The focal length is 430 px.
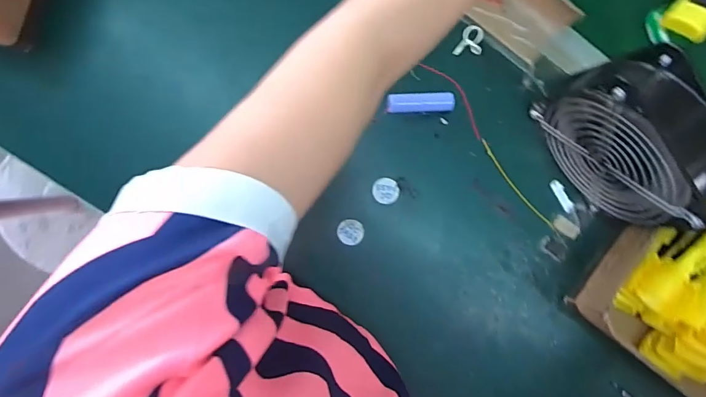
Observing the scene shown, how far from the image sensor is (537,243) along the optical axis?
1.582 ft

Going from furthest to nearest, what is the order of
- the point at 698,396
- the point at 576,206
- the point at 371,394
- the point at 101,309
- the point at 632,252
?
the point at 698,396 > the point at 576,206 > the point at 632,252 > the point at 371,394 > the point at 101,309

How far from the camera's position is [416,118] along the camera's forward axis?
1.497 feet

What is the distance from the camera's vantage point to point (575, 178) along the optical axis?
452 mm

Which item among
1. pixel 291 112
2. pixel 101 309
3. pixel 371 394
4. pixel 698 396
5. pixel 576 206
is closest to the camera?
pixel 101 309

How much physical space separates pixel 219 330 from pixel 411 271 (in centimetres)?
32.0

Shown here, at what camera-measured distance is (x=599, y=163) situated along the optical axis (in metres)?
0.403

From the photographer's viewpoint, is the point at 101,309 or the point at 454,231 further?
the point at 454,231

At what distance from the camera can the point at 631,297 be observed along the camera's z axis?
45.7cm

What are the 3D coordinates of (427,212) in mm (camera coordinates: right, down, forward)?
(82, 15, 472)

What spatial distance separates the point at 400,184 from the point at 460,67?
139 mm

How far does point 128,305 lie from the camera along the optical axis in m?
0.164

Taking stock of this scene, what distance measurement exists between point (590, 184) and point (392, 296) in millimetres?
237

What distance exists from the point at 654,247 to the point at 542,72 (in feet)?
0.690

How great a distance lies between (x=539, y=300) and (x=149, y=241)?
442 millimetres

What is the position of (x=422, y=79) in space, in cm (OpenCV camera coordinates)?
(7.3, -12.6, 45.3)

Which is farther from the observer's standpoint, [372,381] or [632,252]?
[632,252]

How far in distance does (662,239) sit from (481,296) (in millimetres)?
185

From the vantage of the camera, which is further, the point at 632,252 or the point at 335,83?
the point at 632,252

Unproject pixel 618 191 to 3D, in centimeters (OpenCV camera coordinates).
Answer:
(25.2, -0.7, 40.7)

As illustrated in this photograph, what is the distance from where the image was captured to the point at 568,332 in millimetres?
496

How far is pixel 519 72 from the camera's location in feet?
1.515

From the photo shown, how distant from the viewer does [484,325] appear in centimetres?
48.4
